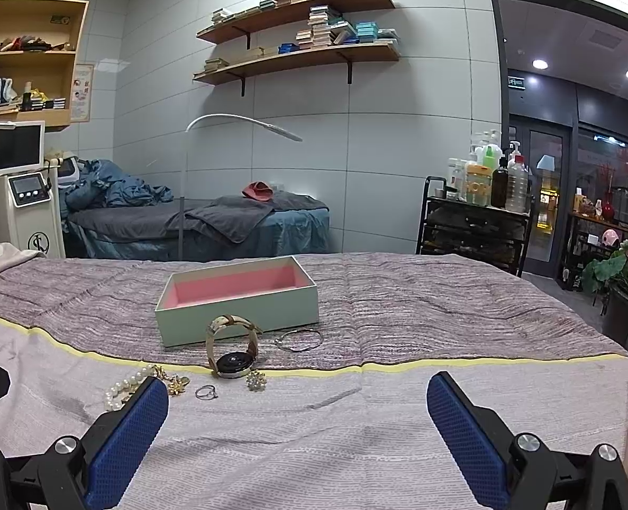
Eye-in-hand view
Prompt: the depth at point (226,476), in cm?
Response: I'd say 17 cm.

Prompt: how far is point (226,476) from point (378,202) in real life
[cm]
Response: 148 cm

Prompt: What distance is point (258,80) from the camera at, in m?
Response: The camera is 1.70 m from point (258,80).

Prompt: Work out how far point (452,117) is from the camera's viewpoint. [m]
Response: That's 1.28 m.

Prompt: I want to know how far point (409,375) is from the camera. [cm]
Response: It's about 27 cm away.

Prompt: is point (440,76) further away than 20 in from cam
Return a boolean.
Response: true

